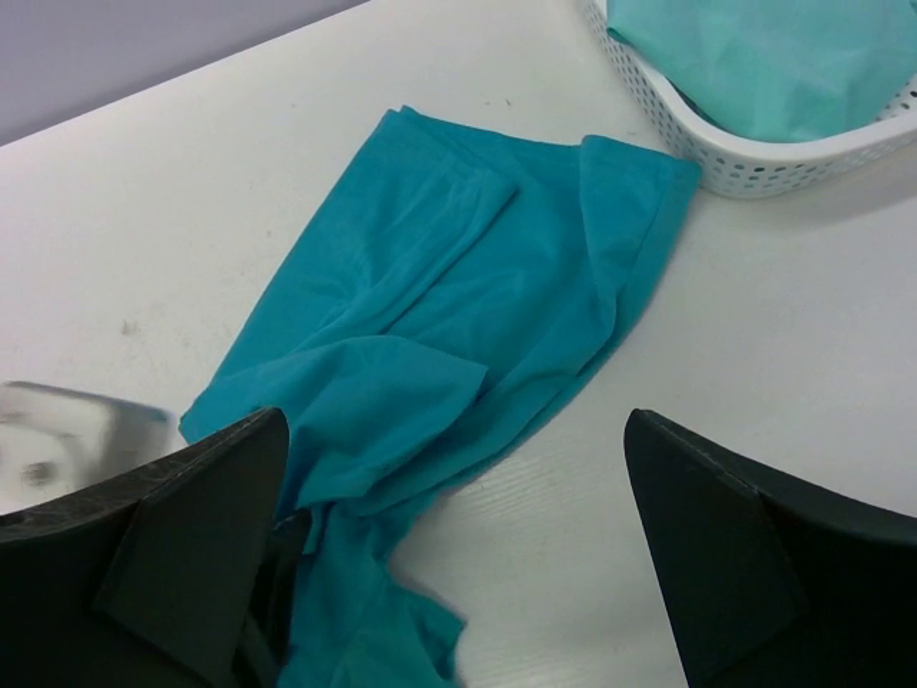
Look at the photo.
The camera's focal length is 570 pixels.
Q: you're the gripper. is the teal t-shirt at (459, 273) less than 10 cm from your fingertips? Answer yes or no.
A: no
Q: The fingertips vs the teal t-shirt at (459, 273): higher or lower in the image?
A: lower
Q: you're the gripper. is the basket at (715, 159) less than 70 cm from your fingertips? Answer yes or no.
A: yes
